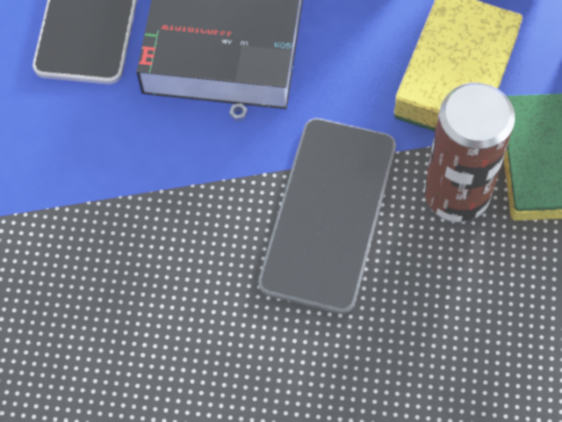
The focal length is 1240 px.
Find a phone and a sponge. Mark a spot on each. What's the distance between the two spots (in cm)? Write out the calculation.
Phone: pixel (327, 216), depth: about 97.7 cm
Sponge: pixel (455, 56), depth: about 100.5 cm
Gap across the image: about 16.7 cm
Depth gap = 100.5 - 97.7 = 2.8 cm
Straight-line distance = sqrt(gap across the image^2 + depth gap^2) = sqrt(16.7^2 + 2.8^2) = 16.9 cm
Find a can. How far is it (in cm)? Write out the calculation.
Pixel: (468, 150)
Edge pixels: (432, 143), (501, 160)
Apparent span = sqrt((501 - 432)^2 + (160 - 143)^2) = 71 px
Physical span: about 5.1 cm
Distance = focal length * physical span / apparent span = 1240 * 5.1 / 71 = 89.1 cm
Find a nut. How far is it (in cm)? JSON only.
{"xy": [238, 108], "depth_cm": 102.6}
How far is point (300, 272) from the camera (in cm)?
95.8
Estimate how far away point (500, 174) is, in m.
0.999
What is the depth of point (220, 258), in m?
0.974
